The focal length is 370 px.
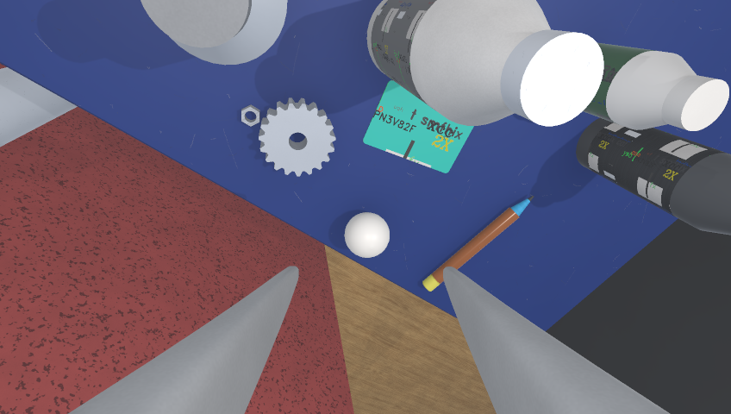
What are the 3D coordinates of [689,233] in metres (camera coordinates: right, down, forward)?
(0.456, 0.037, 0.527)

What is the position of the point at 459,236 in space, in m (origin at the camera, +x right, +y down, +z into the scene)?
(0.095, 0.030, 0.376)

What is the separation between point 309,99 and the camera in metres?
0.284

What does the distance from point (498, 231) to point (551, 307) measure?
167mm

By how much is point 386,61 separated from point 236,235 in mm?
742

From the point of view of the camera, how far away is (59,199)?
0.617 metres

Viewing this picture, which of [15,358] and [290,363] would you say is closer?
[15,358]

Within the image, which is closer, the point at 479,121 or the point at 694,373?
the point at 479,121

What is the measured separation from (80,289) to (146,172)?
1.247ft

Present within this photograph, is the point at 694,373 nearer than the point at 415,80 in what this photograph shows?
No

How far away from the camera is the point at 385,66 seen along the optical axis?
23.8 centimetres

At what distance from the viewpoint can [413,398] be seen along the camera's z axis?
1.687m

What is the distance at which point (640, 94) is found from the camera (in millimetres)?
234

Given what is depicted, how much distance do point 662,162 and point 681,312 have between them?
336 mm

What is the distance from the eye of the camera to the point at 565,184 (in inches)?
14.58

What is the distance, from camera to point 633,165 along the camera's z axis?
0.966 ft

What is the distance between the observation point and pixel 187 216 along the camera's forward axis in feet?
2.664
